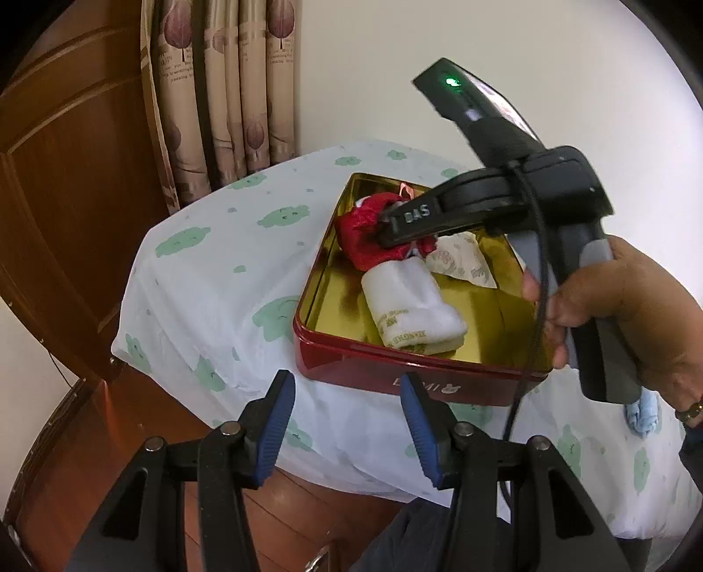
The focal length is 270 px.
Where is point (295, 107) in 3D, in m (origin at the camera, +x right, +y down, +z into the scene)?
(-0.158, -0.597, 0.653)

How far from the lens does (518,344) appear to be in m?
0.195

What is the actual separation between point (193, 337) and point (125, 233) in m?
0.617

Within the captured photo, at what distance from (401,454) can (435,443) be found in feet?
0.323

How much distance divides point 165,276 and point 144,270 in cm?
5.2

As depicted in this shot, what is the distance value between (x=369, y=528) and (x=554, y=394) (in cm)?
60.2

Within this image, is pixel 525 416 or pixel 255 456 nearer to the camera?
pixel 255 456

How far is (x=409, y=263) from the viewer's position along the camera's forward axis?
213 millimetres

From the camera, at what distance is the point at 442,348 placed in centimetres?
18.0

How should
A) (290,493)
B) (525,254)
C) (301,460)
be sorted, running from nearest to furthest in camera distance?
(525,254) → (301,460) → (290,493)

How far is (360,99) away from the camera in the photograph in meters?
0.552

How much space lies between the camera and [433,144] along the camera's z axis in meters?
0.546

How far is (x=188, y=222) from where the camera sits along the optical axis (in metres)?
0.284

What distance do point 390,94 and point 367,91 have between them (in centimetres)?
6.6

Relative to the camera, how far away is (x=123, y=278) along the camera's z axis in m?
0.601

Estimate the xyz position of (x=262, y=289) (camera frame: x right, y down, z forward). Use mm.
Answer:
(-72, -12, 220)

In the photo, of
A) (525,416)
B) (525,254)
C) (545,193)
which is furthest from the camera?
(525,416)

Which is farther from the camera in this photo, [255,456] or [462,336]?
[462,336]

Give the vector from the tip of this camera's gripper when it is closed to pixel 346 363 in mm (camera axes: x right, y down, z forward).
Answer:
(0, -1, 21)

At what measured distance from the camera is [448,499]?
0.454ft

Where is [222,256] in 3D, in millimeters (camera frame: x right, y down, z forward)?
(-124, -46, 245)

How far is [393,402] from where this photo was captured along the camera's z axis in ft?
0.559

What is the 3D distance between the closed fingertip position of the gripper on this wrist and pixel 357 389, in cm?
5.0

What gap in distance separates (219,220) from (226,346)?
0.169m

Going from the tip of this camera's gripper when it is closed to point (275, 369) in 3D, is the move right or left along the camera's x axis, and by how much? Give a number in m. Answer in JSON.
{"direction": "left", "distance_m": 0.051}

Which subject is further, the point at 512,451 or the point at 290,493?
the point at 290,493

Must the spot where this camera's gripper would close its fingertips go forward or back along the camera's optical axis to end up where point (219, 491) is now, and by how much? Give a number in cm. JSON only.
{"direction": "back", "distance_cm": 8.2}
